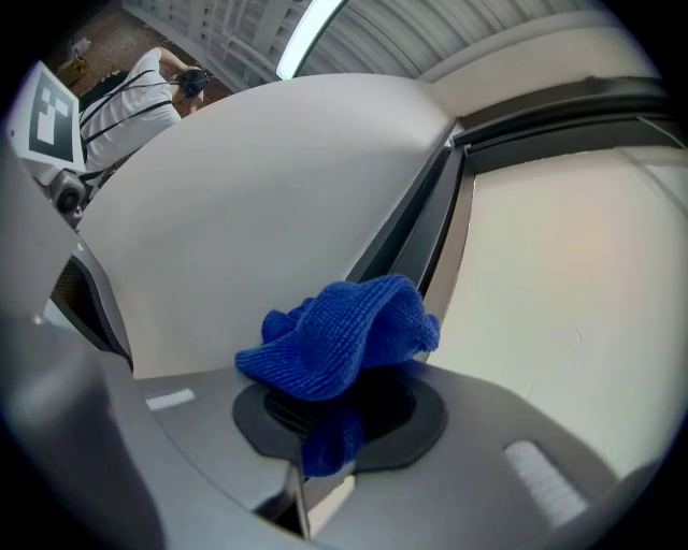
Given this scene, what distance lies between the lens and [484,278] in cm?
16.4

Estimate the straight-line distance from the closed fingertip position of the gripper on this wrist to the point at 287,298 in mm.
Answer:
85

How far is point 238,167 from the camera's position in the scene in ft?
0.447

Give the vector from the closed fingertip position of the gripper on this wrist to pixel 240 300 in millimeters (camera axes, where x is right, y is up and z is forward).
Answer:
(-96, 25, 35)

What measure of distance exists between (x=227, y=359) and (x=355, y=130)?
0.362 m

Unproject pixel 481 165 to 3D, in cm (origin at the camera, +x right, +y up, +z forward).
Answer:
(33.3, 25.9, 28.5)

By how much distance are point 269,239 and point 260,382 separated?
0.135 meters

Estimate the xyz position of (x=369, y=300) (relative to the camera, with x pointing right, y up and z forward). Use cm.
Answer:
(1.0, -1.2, 6.8)

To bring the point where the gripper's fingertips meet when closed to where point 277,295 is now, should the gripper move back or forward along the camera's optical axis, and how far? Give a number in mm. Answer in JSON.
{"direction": "forward", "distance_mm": 56}

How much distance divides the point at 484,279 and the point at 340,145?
268mm

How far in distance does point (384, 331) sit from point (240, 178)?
0.628 feet

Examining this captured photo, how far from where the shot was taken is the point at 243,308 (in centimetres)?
14.3

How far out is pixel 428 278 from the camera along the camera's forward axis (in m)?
0.139

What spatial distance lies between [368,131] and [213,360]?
397mm

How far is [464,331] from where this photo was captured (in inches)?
5.65

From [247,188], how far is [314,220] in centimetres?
8.2

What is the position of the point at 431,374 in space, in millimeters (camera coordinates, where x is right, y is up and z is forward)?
(44, -52, 68)

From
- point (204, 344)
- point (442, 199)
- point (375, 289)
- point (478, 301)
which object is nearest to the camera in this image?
point (375, 289)

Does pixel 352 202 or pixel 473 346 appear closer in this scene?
pixel 473 346

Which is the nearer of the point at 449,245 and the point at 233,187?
the point at 233,187

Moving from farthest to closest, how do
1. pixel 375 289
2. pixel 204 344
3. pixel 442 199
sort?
1. pixel 442 199
2. pixel 204 344
3. pixel 375 289

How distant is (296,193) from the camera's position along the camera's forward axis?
17.3cm

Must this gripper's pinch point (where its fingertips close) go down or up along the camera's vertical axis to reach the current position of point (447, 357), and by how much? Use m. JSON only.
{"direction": "down", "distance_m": 0.035}

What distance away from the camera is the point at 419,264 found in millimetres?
142

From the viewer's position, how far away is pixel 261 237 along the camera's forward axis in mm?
154

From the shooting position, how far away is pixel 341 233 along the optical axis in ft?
0.675

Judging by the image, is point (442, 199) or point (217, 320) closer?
point (217, 320)
